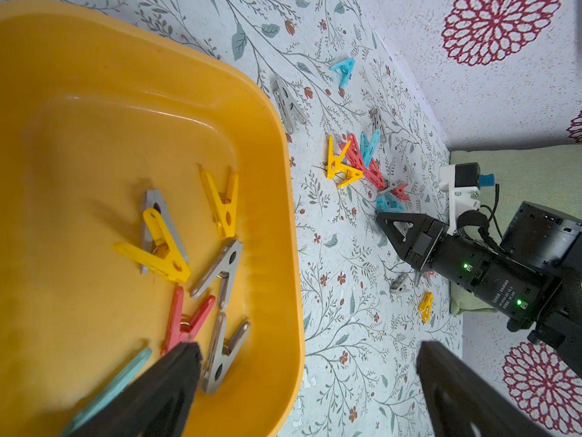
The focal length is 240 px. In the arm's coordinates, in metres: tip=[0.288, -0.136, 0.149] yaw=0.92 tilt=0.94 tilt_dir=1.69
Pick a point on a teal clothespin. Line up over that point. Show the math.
Teal clothespin: pixel (345, 66)
Where the gripper would land: (192, 302)
Offset right in the image ≈ 0.202 m
Offset up in the image ≈ 0.298 m
Image right, in the arm's axes = (cos(yaw), sin(yaw)) = (cos(0.92), sin(0.92)) = (0.606, 0.796)
Image up, in the arm's axes = (-sin(yaw), cos(yaw)) = (-0.796, 0.606)
Move = offset right · image right + offset up · image up = 0.202 · (0.606, 0.796) + 0.298 · (-0.796, 0.606) = (-0.115, 0.341) m
Target = tip + move = (0.288, -0.136) + (-0.115, 0.341) = (0.173, 0.205) m
Distance to move = √((-0.115)² + 0.341²) = 0.360 m
Lined up to begin with (within 0.02 m)? 0.360 ≥ 0.02, so no
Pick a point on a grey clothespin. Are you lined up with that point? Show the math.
Grey clothespin: pixel (221, 354)
Where the gripper would land: (192, 302)
Offset right in the image ≈ 0.024 m
Offset up in the image ≈ -0.042 m
Image right, in the arm's axes = (cos(yaw), sin(yaw)) = (cos(0.92), sin(0.92)) = (0.606, 0.796)
Image up, in the arm's axes = (-sin(yaw), cos(yaw)) = (-0.796, 0.606)
Move = offset right · image right + offset up · image up = 0.024 · (0.606, 0.796) + (-0.042) · (-0.796, 0.606) = (0.048, -0.006) m
Target = tip + move = (0.288, -0.136) + (0.048, -0.006) = (0.336, -0.142) m
Distance to move = √(0.048² + (-0.006)²) = 0.048 m
Lined up (within 0.02 m)? 0.048 ≥ 0.02, so no
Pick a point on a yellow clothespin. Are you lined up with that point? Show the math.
Yellow clothespin: pixel (166, 261)
Where the gripper would land: (192, 302)
Offset right in the image ≈ -0.024 m
Offset up in the image ≈ 0.030 m
Image right, in the arm's axes = (cos(yaw), sin(yaw)) = (cos(0.92), sin(0.92)) = (0.606, 0.796)
Image up, in the arm's axes = (-sin(yaw), cos(yaw)) = (-0.796, 0.606)
Move = offset right · image right + offset up · image up = -0.024 · (0.606, 0.796) + 0.030 · (-0.796, 0.606) = (-0.038, -0.001) m
Target = tip + move = (0.288, -0.136) + (-0.038, -0.001) = (0.250, -0.137) m
Distance to move = √((-0.038)² + (-0.001)²) = 0.038 m
Lined up (within 0.02 m)? 0.038 ≥ 0.02, so no
